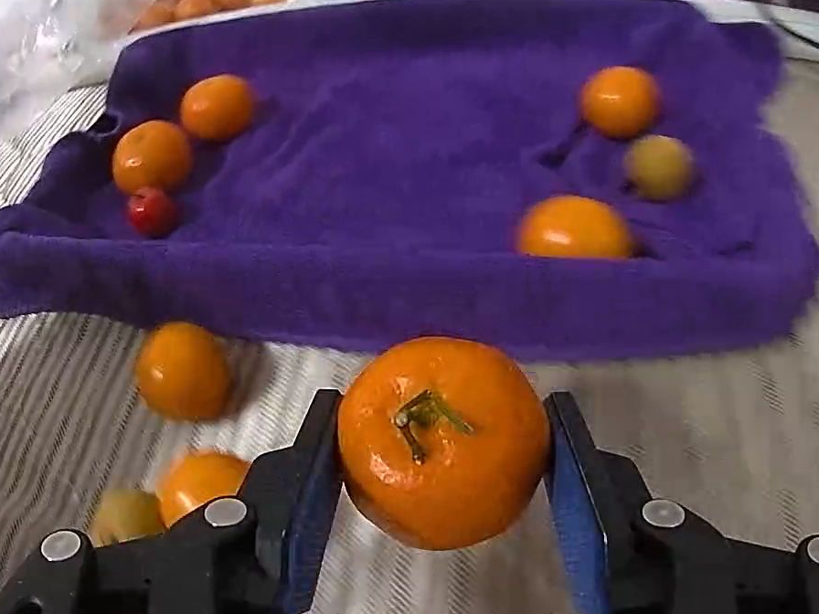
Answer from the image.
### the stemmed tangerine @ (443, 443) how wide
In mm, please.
40 mm.

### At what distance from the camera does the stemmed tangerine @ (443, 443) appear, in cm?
9.5 cm.

